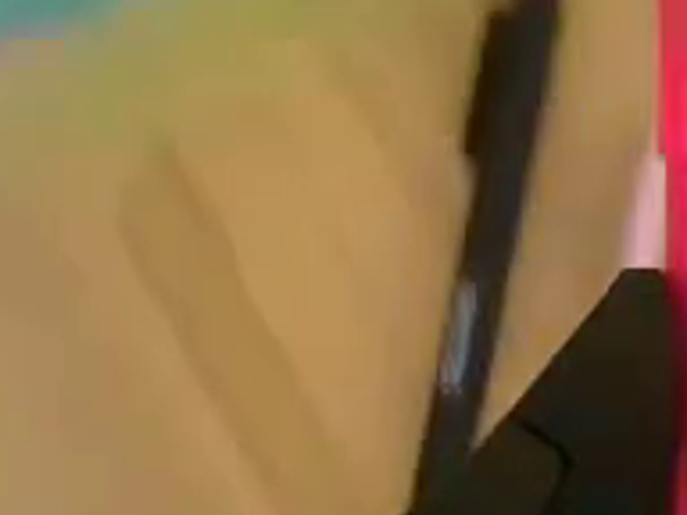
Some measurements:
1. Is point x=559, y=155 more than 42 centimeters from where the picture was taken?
no
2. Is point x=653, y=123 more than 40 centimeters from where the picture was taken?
no
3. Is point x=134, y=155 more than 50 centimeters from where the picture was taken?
no
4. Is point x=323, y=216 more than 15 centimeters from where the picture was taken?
yes
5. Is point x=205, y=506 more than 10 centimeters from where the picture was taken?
yes
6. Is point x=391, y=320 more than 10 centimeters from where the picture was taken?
yes
